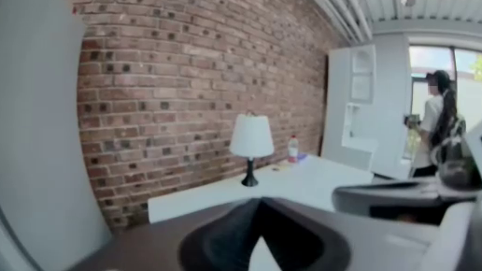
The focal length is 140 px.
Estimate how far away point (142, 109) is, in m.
0.543
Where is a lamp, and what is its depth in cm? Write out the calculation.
Pixel: (251, 142)
Opposite edges: (232, 153), (272, 145)
Size in the image = sqrt((272 - 232)^2 + (153 - 145)^2) = 41 px
Actual size: about 18.5 cm
Distance from the camera = focal length * actual size / size in the image = 140 * 18.5 / 41 = 63.2 cm
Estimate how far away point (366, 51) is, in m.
1.217
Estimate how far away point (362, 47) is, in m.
1.236
